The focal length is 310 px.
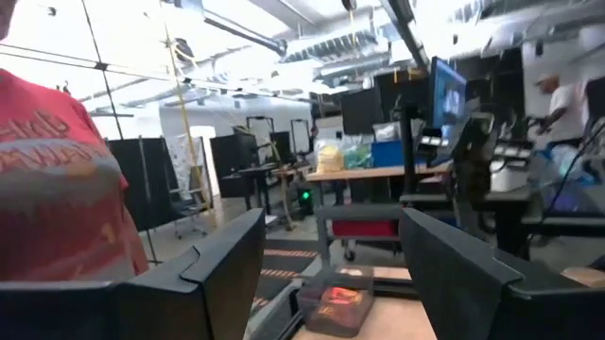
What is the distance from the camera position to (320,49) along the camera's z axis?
4876 millimetres

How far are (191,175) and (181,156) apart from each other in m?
0.449

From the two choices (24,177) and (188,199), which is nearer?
(24,177)

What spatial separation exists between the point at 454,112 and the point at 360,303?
1.145 m

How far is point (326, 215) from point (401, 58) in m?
3.448

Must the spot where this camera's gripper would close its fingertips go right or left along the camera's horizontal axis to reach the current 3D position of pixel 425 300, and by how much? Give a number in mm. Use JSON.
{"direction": "right", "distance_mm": 26}

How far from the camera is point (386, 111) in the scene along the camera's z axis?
2840 mm

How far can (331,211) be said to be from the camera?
2624 millimetres

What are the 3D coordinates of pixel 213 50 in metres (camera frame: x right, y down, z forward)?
(-1.548, -2.065, 5.145)

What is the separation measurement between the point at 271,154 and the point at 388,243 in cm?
275.0

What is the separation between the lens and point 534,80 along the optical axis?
15.392ft

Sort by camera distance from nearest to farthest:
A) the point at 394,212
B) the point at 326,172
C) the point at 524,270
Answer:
the point at 524,270
the point at 394,212
the point at 326,172

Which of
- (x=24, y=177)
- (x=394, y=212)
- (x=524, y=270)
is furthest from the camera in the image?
(x=394, y=212)

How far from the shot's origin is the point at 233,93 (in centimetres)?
569.8

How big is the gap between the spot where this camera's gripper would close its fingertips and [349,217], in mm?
2501

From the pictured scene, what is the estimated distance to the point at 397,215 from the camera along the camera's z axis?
2.375 metres

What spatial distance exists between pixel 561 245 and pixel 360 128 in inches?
79.06

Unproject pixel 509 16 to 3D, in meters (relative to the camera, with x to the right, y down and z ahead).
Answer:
(2.804, -2.141, 4.146)

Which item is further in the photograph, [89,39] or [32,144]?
[89,39]

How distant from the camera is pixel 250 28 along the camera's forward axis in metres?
4.537

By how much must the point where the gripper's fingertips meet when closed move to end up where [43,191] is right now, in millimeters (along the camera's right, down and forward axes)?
(-371, 6, 308)

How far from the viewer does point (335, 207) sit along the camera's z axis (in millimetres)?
2620

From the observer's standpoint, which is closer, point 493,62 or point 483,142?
point 483,142

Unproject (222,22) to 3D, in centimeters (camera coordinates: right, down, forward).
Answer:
(-107.5, -196.9, 397.7)

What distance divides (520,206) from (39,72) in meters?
4.584

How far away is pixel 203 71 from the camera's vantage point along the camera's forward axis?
5.458m

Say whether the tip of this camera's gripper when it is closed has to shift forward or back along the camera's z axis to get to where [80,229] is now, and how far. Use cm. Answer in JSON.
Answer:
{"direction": "forward", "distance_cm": 34.9}
